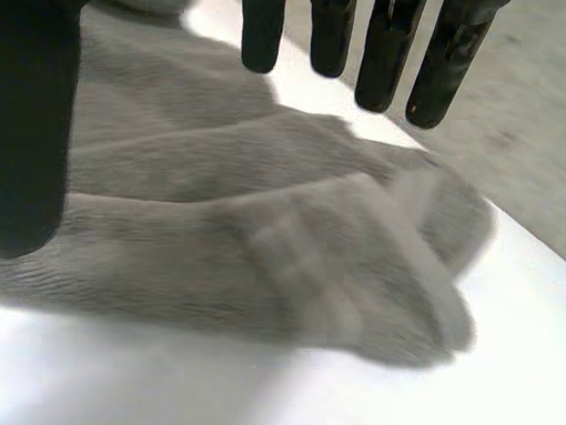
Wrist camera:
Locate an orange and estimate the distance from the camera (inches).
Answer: This image doesn't seem to have an orange in it.
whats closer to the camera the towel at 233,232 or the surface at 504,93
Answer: The towel at 233,232 is in front.
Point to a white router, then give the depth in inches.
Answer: I can't answer that: there isn't a white router in the photo.
